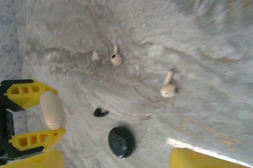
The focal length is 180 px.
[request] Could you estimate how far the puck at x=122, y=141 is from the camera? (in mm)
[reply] about 272 mm
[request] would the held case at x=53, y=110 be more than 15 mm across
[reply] yes
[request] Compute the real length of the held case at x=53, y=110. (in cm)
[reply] about 5.0 cm
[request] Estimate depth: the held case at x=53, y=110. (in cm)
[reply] about 22.8 cm
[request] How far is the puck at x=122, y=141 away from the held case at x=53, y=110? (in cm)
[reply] about 11.0 cm
